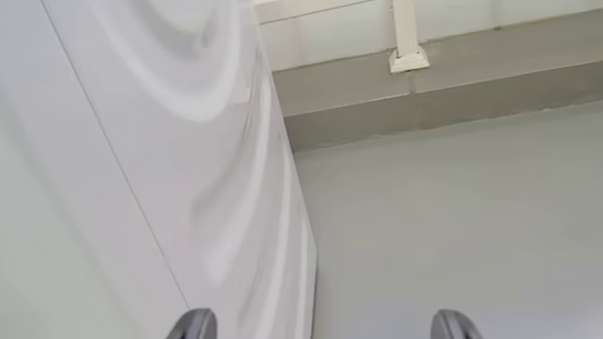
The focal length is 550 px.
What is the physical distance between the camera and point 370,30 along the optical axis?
1.202m

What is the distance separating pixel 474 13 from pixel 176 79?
996 millimetres

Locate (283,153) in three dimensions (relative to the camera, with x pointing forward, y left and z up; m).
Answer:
(0.669, 0.024, 0.017)

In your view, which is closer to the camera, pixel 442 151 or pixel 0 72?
pixel 0 72

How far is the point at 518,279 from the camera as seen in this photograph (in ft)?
2.176

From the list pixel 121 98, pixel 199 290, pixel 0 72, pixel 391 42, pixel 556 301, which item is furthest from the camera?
pixel 391 42

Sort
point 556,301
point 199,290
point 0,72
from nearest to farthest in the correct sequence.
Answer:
point 0,72 → point 199,290 → point 556,301

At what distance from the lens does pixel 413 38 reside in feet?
3.675

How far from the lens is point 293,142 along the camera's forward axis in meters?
1.080

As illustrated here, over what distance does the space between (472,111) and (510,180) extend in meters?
0.218

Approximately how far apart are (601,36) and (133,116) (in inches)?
41.24

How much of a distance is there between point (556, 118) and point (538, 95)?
0.182 ft

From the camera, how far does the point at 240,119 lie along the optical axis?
1.621 ft

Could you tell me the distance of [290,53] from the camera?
4.031ft

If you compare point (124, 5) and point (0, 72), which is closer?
point (0, 72)

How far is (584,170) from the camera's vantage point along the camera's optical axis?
2.746 feet

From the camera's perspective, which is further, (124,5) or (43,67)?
(124,5)

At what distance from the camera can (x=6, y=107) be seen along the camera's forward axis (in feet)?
0.641

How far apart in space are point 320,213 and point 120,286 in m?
0.659

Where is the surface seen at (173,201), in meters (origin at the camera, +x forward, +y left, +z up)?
(0.315, 0.074, -0.019)

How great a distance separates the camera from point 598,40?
1.068 meters

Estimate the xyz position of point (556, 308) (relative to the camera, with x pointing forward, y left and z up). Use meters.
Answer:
(0.609, -0.292, -0.157)

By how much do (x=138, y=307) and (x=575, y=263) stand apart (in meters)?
0.591
